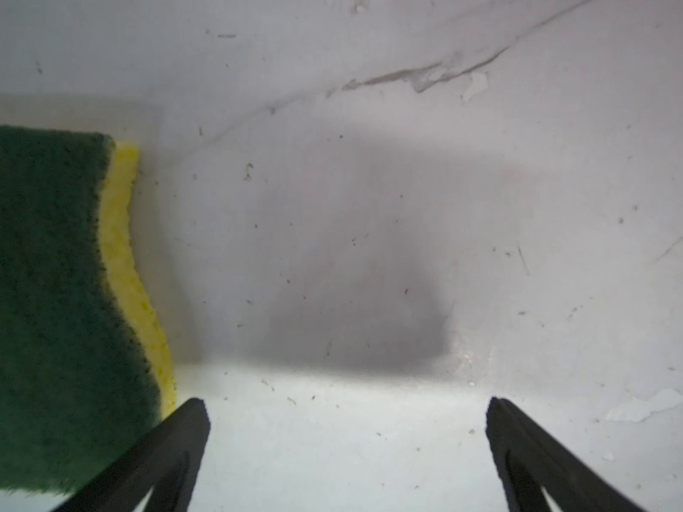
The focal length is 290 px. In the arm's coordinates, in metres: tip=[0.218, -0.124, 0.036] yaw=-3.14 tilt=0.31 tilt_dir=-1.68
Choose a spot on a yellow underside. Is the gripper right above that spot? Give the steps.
Yellow underside: at (125, 285)
Going straight down, the gripper lands at: (348, 375)
Error right in the picture ≈ -0.078 m
Error up in the picture ≈ 0.038 m
Picture right, in the arm's axes = (cos(yaw), sin(yaw)) = (cos(-3.14), sin(-3.14)) = (-1.000, -0.002)
Picture up, in the arm's axes = (-sin(yaw), cos(yaw)) = (0.002, -1.000)
Move = error right * picture right + error up * picture up = -0.078 * (-1.000, -0.002) + 0.038 * (0.002, -1.000) = (0.078, -0.038) m
Target = tip + move = (0.218, -0.124) + (0.078, -0.038) = (0.296, -0.162) m
Length of the move = sqrt(0.078^2 + (-0.038)^2) = 0.087 m
Lined up (within 0.02 m)? 0.087 >= 0.02, so no
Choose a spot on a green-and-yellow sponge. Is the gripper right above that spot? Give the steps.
Green-and-yellow sponge: at (62, 382)
Going straight down, the gripper lands at: (348, 375)
Error right in the picture ≈ -0.092 m
Error up in the picture ≈ 0.011 m (measured in the arm's xy plane; from this camera angle, the point appears below the landing spot)
Picture right, in the arm's axes = (cos(yaw), sin(yaw)) = (cos(-3.14), sin(-3.14)) = (-1.000, -0.002)
Picture up, in the arm's axes = (-sin(yaw), cos(yaw)) = (0.002, -1.000)
Move = error right * picture right + error up * picture up = -0.092 * (-1.000, -0.002) + 0.011 * (0.002, -1.000) = (0.092, -0.011) m
Target = tip + move = (0.218, -0.124) + (0.092, -0.011) = (0.310, -0.135) m
Length of the move = sqrt(0.092^2 + (-0.011)^2) = 0.093 m
Lined up (within 0.02 m)? 0.093 >= 0.02, so no
